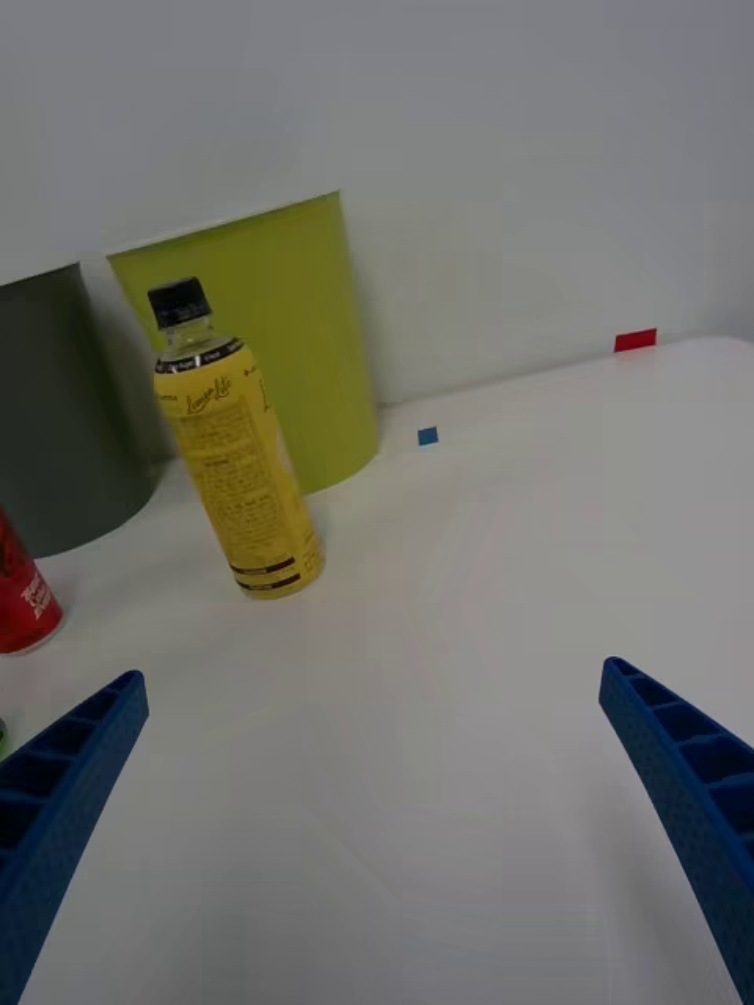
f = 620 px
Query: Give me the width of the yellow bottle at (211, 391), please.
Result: approximately 6 cm
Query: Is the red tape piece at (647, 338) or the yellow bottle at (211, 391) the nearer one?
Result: the yellow bottle
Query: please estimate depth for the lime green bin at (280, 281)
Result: approximately 45 cm
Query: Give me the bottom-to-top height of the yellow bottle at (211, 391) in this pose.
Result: approximately 20 cm
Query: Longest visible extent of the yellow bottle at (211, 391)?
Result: approximately 20 cm
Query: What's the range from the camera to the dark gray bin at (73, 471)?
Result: approximately 54 cm
